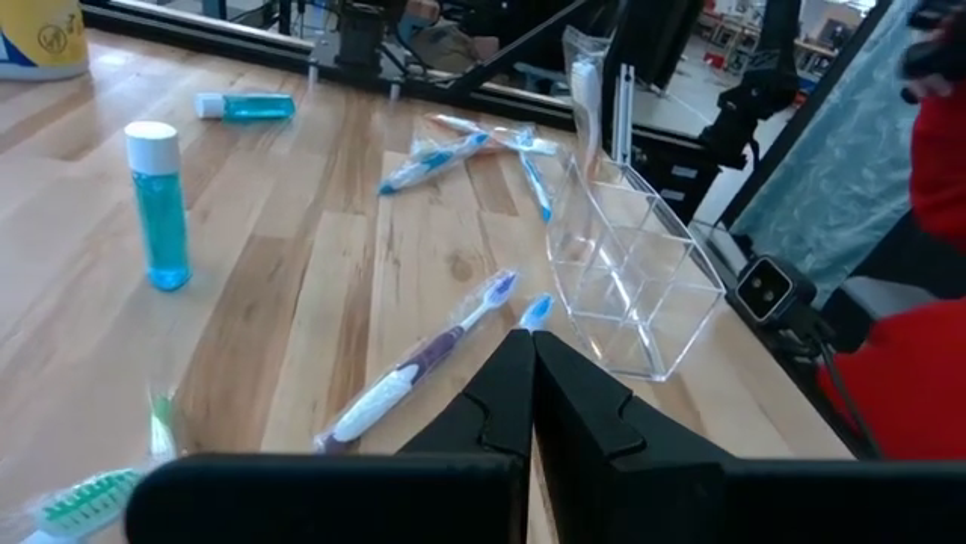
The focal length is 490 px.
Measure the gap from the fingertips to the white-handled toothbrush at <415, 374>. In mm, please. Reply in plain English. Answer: The separation between the fingertips and the white-handled toothbrush at <415, 374> measures 188 mm.
